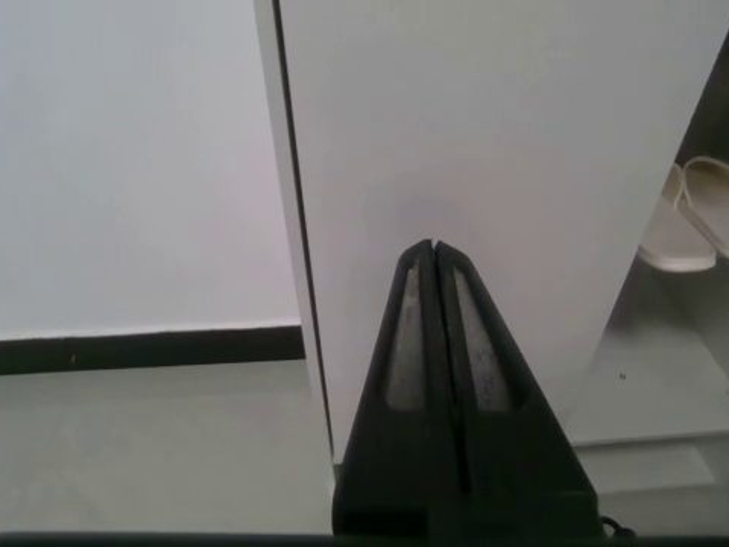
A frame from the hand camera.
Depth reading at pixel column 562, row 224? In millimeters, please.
317 millimetres

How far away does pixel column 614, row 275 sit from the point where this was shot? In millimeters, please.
352 millimetres

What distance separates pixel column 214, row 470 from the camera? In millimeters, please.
655 millimetres

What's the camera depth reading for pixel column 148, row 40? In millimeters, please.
495 millimetres

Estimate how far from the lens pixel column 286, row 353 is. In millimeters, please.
768 millimetres

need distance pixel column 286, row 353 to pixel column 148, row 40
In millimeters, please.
450 millimetres

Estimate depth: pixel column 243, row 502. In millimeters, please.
623 millimetres

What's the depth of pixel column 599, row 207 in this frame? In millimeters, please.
312 millimetres

